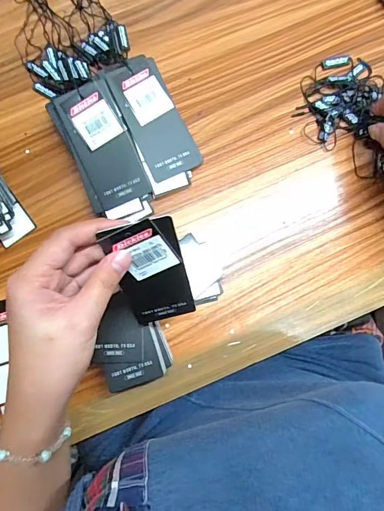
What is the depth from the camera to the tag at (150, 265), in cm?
27.7
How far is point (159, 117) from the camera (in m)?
0.35
